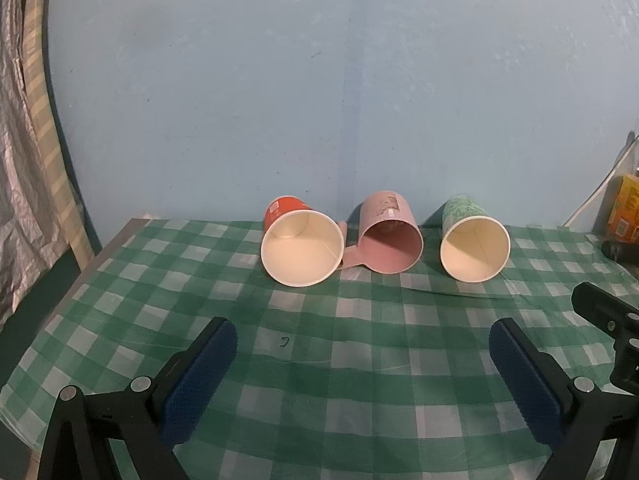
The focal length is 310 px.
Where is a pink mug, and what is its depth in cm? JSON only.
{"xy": [391, 235], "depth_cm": 38.6}
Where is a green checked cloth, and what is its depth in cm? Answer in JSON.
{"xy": [364, 391], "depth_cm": 22.1}
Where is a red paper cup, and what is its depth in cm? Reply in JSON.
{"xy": [300, 242], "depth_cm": 35.2}
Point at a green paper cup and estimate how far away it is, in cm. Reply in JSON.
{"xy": [473, 245], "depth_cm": 39.7}
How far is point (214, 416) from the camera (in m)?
0.179
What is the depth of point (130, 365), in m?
0.194
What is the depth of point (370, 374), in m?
0.236
